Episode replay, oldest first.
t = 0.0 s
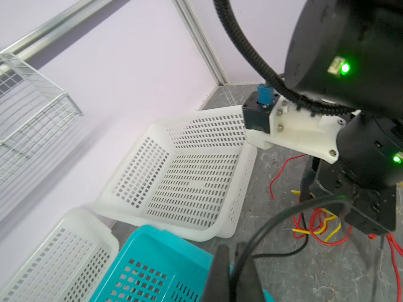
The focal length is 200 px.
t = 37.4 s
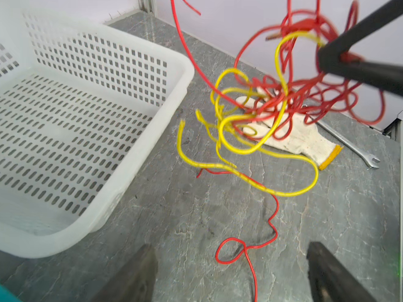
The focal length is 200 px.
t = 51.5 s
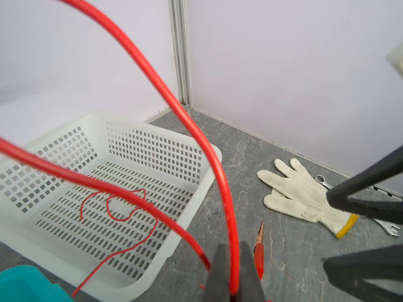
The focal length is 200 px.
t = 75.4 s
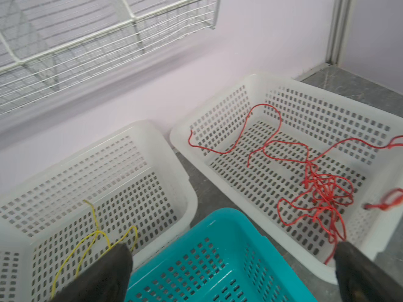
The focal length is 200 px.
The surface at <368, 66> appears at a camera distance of 0.525 meters.
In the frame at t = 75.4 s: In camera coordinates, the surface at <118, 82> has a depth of 0.418 meters.
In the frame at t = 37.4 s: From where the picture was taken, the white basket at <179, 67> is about 0.299 meters away.
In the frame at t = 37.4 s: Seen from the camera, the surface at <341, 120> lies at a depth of 0.398 meters.
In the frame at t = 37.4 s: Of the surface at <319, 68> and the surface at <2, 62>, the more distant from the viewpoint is the surface at <2, 62>.
